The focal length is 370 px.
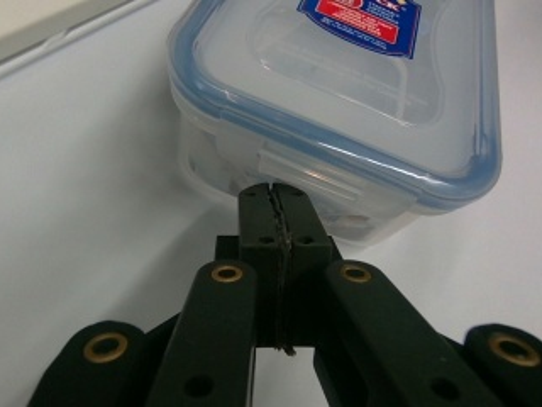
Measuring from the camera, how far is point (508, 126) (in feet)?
0.635

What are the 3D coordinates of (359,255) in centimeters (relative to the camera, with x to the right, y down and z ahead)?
(2.9, 1.7, 12.5)

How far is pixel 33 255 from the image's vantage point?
0.103m

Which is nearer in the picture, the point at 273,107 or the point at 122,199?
the point at 273,107

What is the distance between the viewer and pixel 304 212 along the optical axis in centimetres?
8.6

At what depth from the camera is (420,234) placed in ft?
0.480

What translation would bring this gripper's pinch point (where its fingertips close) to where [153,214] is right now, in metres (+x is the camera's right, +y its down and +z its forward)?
(-0.039, -0.003, 0.007)

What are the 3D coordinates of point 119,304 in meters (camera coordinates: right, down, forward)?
(-0.045, 0.030, 0.104)

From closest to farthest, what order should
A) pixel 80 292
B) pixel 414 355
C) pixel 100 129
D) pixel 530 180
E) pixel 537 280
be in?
pixel 414 355 < pixel 80 292 < pixel 100 129 < pixel 537 280 < pixel 530 180

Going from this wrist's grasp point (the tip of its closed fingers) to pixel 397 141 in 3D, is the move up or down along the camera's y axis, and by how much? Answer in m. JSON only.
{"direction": "up", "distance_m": 0.022}

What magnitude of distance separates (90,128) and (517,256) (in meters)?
0.172

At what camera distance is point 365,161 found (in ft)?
0.289

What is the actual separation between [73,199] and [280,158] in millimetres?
71

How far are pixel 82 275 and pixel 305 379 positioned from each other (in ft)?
0.240

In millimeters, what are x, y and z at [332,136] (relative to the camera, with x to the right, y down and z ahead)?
(14, -16, 88)

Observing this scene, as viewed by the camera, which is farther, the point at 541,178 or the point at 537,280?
the point at 541,178

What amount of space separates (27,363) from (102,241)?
1.51 inches

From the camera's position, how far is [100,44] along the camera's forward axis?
0.148 metres

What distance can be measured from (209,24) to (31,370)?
0.338 ft

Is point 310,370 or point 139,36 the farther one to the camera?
point 139,36

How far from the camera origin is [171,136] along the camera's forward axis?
13.7 cm

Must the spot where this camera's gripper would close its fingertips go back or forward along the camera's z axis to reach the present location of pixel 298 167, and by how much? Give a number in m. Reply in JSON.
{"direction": "back", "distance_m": 0.018}

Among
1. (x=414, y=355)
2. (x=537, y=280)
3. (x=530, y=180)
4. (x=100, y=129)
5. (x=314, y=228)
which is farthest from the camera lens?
(x=530, y=180)

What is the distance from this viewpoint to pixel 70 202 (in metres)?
0.114

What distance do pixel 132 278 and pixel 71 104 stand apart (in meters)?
0.073

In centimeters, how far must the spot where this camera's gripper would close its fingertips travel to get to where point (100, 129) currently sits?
7.2

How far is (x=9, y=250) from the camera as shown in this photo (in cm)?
10.2
